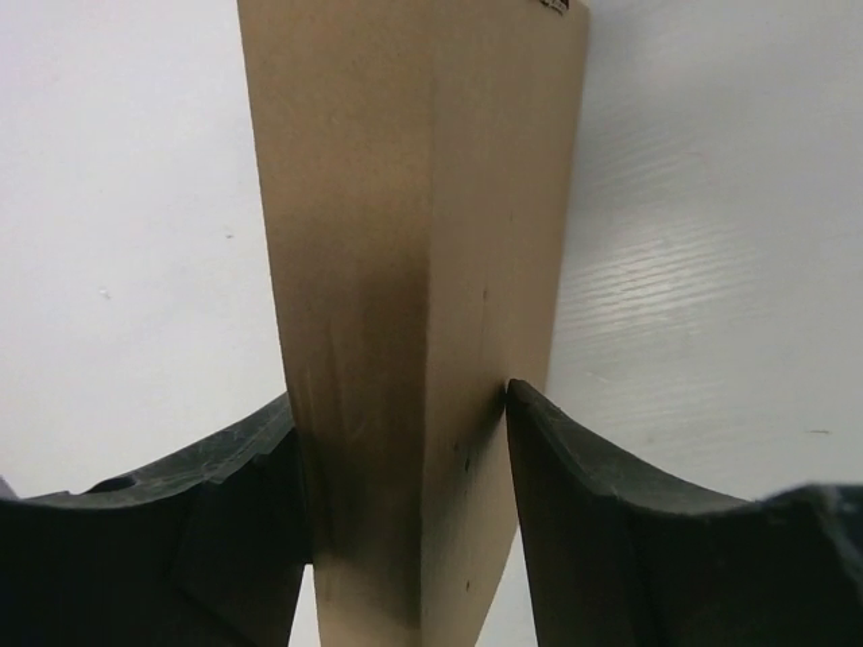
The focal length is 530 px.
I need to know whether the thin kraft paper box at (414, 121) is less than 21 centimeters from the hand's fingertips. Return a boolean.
true

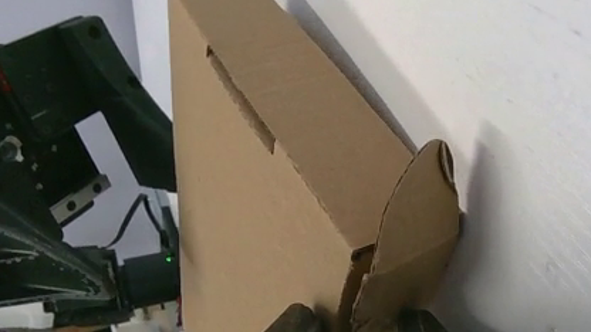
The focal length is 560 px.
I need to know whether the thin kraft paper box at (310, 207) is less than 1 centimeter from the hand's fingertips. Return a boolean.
false

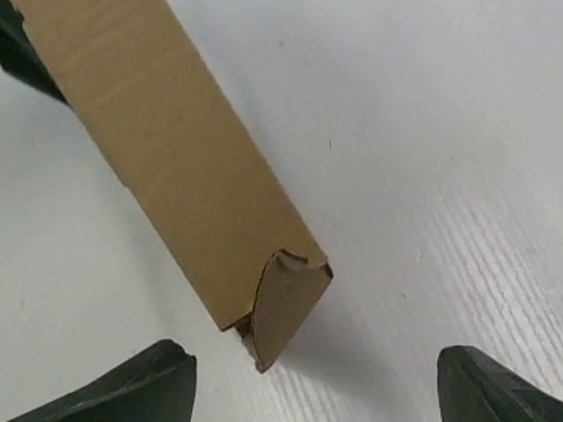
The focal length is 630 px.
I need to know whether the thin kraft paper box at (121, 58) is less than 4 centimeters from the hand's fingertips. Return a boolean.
false

